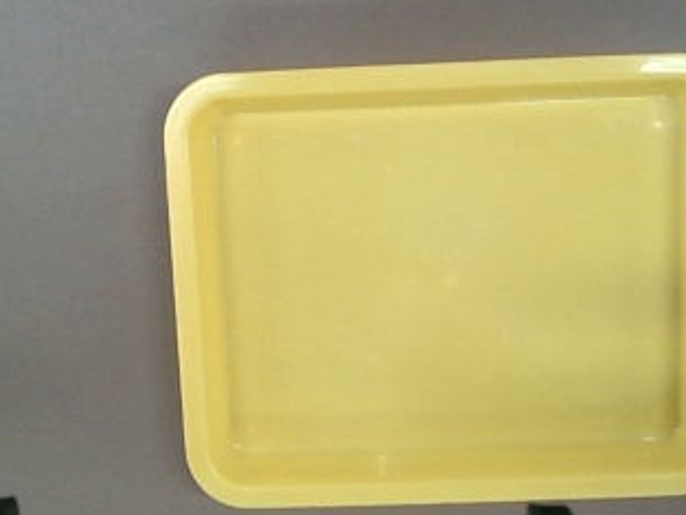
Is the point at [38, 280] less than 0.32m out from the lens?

no

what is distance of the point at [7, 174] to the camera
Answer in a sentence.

That's 0.531m.

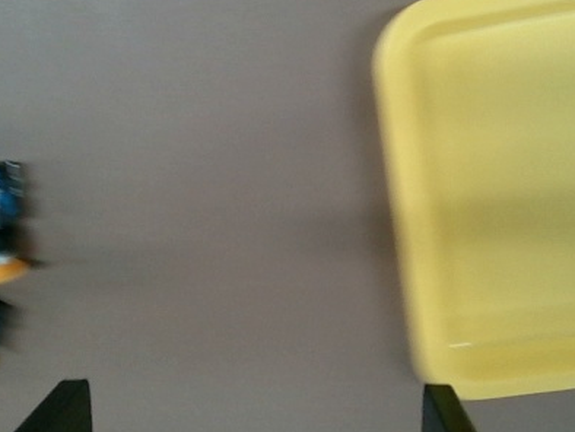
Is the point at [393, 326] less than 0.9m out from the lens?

yes

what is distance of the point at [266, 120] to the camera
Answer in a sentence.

That's 0.357m.

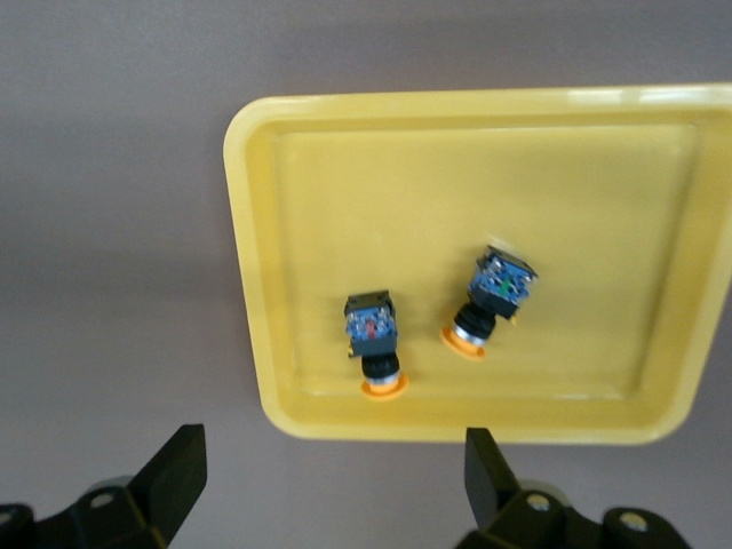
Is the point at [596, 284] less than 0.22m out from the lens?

no

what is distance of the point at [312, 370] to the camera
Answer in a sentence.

That's 0.373m.

